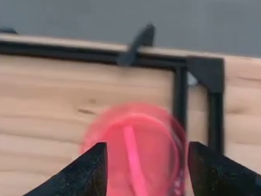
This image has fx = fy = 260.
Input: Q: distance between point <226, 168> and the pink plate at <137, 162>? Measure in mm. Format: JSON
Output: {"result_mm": 304}
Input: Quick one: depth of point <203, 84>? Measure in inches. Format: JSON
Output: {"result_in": 16.0}
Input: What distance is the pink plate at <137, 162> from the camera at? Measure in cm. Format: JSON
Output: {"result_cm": 37.4}
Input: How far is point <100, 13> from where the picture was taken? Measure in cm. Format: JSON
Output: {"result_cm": 144.0}
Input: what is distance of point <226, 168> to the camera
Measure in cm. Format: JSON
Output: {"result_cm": 7.9}
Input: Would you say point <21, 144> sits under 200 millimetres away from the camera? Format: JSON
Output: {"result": false}
